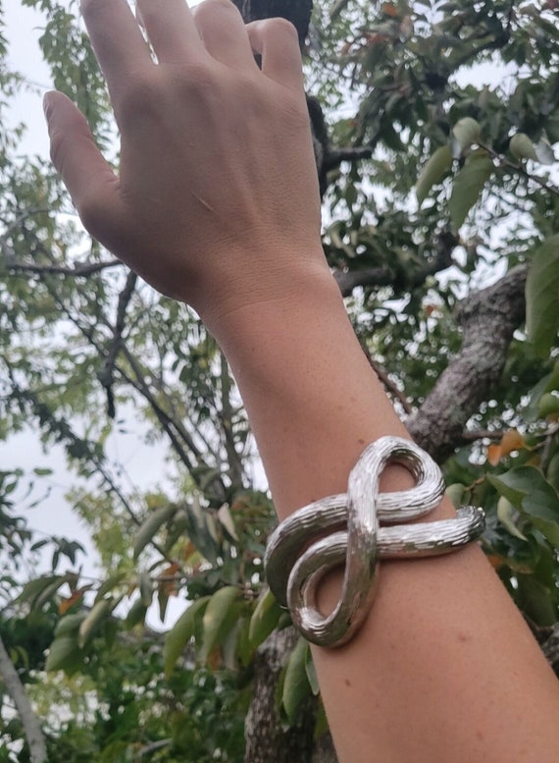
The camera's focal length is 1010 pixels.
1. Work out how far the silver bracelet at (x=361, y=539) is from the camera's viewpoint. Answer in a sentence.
From the look of it, the silver bracelet at (x=361, y=539) is 13.6 inches from the camera.
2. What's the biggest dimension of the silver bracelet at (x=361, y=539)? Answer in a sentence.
Measured along its longest side, the silver bracelet at (x=361, y=539) is about 2.8 inches.
